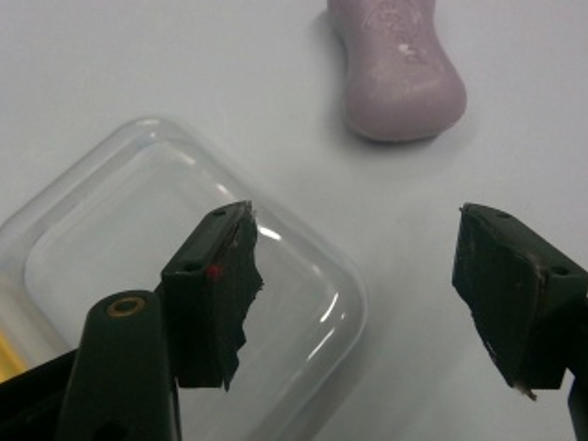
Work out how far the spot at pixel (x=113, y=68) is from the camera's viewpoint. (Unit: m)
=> 0.211 metres or so.
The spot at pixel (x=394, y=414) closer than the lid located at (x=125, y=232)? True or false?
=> True.
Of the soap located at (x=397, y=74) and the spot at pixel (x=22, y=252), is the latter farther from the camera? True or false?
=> True.
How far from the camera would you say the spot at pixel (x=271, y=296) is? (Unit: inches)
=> Estimated at 6.2 inches.
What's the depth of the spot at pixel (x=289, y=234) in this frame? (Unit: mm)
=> Looks like 167 millimetres.
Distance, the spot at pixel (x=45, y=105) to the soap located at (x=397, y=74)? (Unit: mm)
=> Estimated: 174 millimetres.
